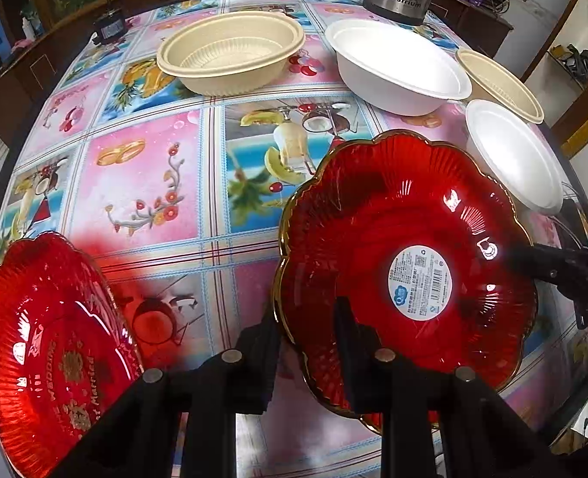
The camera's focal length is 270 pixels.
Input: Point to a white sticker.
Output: (396, 255)
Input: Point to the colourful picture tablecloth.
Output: (145, 177)
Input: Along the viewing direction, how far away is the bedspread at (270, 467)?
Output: I don't see any bedspread in this image.
